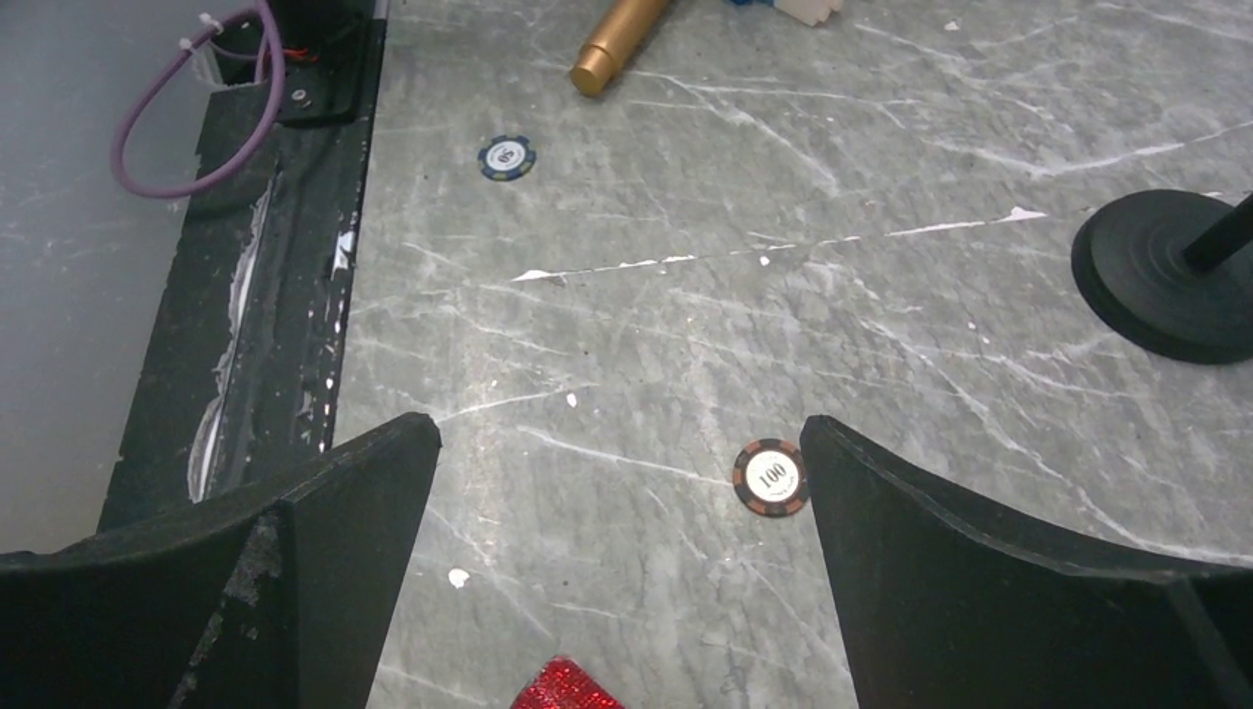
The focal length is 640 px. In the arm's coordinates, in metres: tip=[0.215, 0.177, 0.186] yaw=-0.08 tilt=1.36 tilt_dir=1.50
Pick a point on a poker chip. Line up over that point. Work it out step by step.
Poker chip: pixel (767, 473)
Where the gripper would land: (650, 568)
Error right in the picture ≈ 0.060 m
Error up in the picture ≈ 0.046 m
Picture right, in the arm's axes = (cos(yaw), sin(yaw)) = (cos(-0.08), sin(-0.08)) = (0.997, -0.080)
Picture up, in the arm's axes = (-sin(yaw), cos(yaw)) = (0.080, 0.997)
Move = error right × picture right + error up × picture up = 0.060 × (0.997, -0.080) + 0.046 × (0.080, 0.997) = (0.064, 0.041) m
Target = tip + move = (0.215, 0.177) + (0.064, 0.041) = (0.279, 0.218) m
Length of the move = √(0.064² + 0.041²) = 0.076 m
Lined up before moving (within 0.02 m)? 0.076 ≥ 0.02, so no
